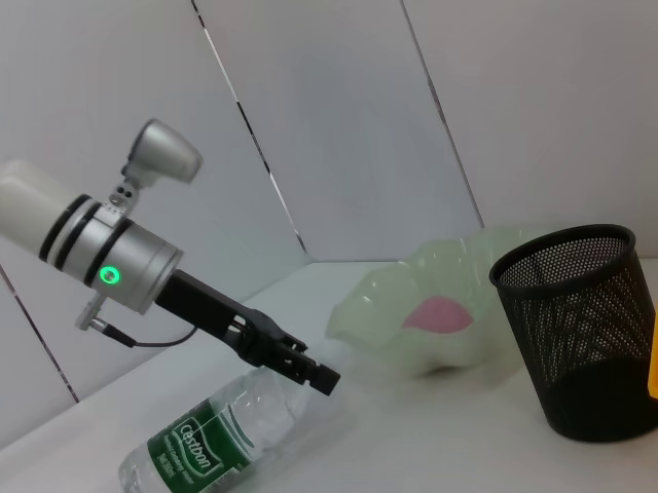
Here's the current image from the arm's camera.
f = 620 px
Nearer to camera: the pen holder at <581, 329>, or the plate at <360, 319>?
The pen holder
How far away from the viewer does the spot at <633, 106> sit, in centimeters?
Roughly 49.8 cm
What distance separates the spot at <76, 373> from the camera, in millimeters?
Roughly 854 mm
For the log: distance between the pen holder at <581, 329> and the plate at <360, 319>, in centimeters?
Roughly 26.9 cm
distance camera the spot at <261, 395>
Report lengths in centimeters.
Roughly 45.1 cm
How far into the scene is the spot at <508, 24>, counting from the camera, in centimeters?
Roughly 54.7 cm
